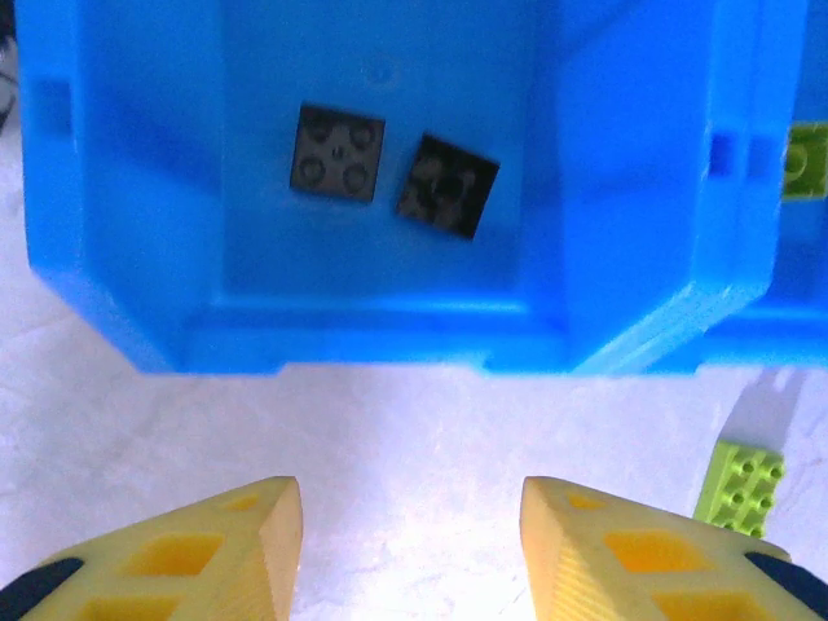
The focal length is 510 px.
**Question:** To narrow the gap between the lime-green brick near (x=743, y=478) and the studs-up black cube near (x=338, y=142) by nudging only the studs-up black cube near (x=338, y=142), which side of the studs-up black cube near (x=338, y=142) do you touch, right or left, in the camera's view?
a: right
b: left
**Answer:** b: left

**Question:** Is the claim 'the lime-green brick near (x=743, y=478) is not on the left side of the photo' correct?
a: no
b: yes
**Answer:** b: yes

